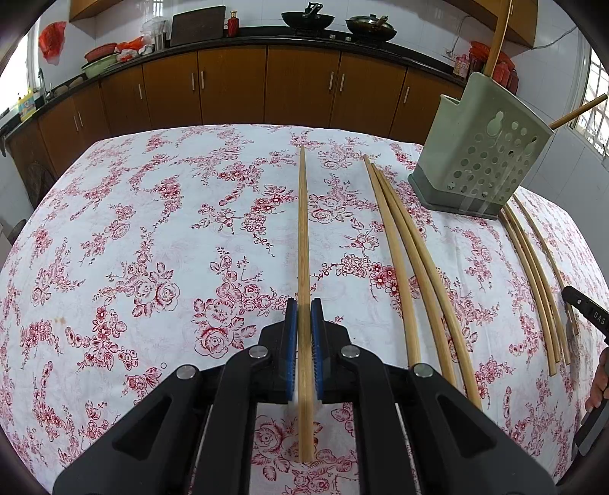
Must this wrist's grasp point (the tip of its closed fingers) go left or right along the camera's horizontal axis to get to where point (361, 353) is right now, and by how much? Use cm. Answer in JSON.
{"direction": "right", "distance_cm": 2.1}

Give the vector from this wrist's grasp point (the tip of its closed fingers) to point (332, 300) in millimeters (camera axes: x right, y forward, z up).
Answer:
(17, 6, 3)

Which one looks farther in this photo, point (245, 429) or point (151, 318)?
point (151, 318)

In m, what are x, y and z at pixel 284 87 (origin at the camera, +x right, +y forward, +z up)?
(-0.105, 1.049, 0.861)

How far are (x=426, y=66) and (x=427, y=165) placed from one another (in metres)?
1.319

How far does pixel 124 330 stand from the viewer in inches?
4.12

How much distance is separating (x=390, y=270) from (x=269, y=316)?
0.088 metres

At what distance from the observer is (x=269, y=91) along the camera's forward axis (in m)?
1.061

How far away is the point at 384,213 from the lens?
0.191 m

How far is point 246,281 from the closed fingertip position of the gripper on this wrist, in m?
0.038

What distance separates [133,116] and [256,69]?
862 millimetres

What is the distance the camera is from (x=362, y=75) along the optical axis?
98.4cm

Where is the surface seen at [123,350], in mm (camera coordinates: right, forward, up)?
(-105, 97, -60)

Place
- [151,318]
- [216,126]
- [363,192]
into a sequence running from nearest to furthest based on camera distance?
[151,318] < [363,192] < [216,126]

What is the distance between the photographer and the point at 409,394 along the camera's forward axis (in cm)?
6.2

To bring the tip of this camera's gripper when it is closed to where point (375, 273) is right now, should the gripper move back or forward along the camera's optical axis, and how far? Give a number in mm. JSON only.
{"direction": "forward", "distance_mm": 22}

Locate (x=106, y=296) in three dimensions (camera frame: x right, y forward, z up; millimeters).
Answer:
(-133, 115, -33)

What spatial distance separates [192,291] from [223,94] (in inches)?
52.19

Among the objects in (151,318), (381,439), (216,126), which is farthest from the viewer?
(216,126)

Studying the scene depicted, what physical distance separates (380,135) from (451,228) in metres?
1.319

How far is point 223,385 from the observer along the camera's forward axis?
6.0 cm

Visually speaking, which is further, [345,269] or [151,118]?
[151,118]

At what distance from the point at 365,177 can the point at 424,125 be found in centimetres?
137.7

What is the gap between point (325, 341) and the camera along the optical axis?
0.087 metres

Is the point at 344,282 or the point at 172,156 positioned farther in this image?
the point at 172,156

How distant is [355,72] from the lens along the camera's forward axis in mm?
976

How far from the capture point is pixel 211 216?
0.170m
